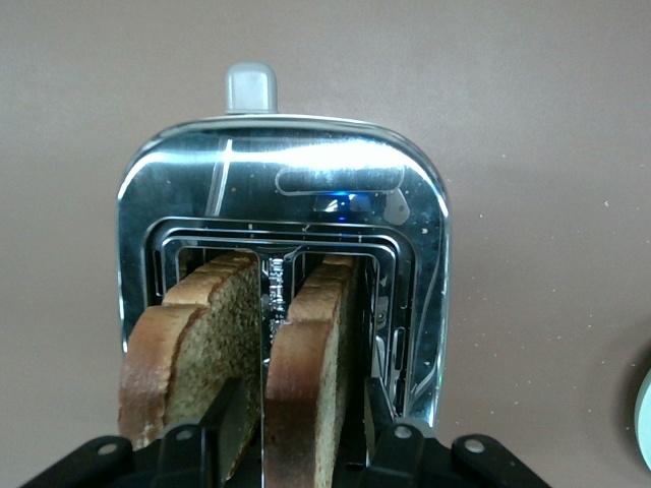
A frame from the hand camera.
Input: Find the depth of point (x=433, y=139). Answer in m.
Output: Its depth is about 0.331 m.
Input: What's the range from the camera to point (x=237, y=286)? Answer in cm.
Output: Depth: 19.4 cm.
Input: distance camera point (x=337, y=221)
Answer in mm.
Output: It's about 163 mm away.
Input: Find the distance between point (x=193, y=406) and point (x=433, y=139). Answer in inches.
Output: Close to 10.7 in.
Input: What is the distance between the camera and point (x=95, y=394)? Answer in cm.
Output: 40.6 cm, roughly.
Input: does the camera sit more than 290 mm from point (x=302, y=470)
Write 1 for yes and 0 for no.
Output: 0
